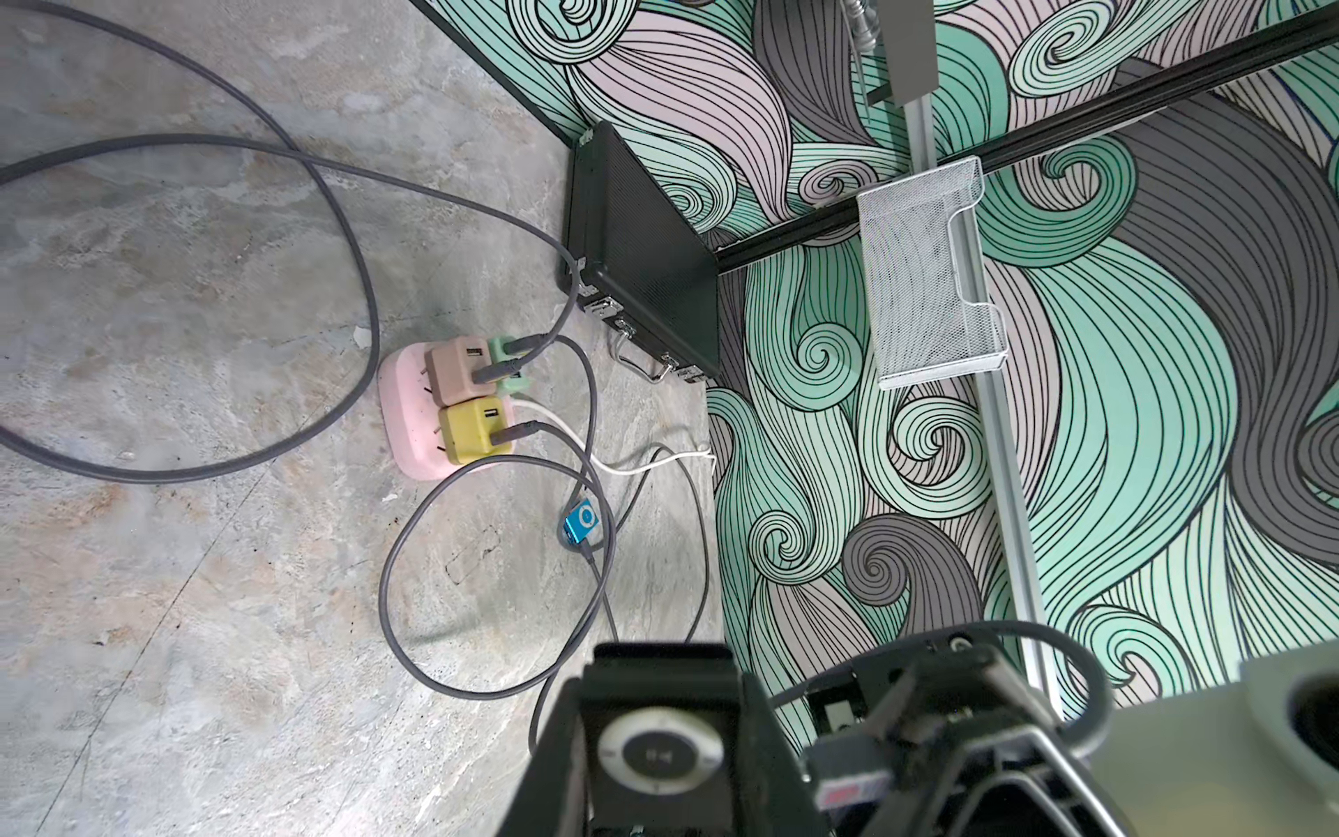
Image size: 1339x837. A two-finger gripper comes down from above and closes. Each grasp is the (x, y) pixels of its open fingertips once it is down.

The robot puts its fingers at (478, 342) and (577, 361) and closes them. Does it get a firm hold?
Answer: Yes

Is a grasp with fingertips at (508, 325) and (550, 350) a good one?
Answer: Yes

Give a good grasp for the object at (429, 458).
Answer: [[517, 315], [558, 435]]

